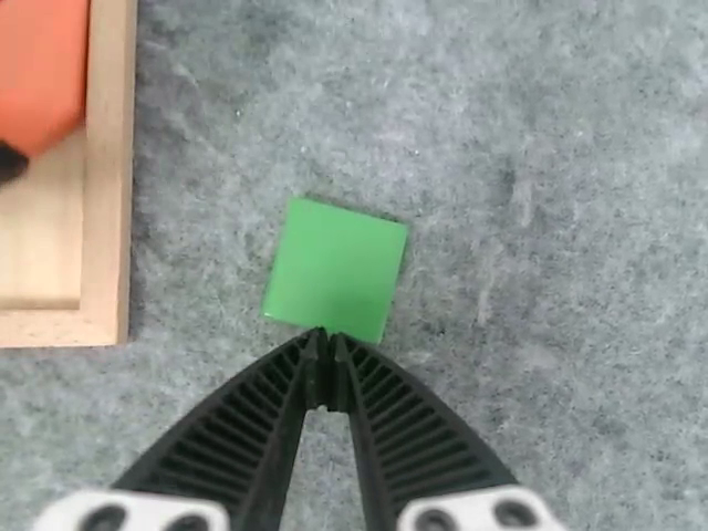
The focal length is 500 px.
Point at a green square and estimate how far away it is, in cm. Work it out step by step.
Location: (337, 268)
Edge pixels: (275, 254), (395, 285)
Span in the image = sqrt((395 - 275)^2 + (285 - 254)^2) = 124 px
Physical span: about 3.6 cm
Distance = focal length * physical span / span in the image = 500 * 3.6 / 124 = 14.5 cm
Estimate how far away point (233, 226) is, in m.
0.145
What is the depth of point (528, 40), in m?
0.162
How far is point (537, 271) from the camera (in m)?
0.159
